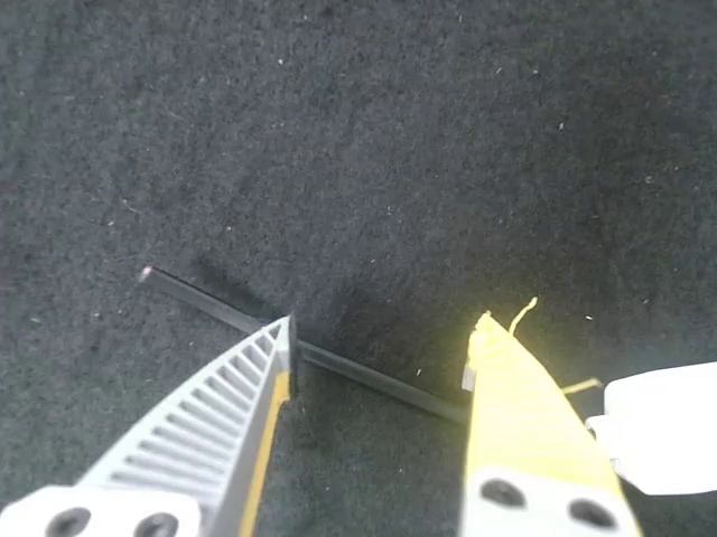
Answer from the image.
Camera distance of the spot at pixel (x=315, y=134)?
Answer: 14.8 cm
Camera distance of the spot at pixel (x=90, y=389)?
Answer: 14.4 cm
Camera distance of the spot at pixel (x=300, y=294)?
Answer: 14.7 cm
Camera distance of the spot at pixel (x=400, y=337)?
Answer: 14.9 cm
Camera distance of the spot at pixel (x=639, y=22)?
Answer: 15.4 cm
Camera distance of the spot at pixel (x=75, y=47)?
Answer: 14.4 cm
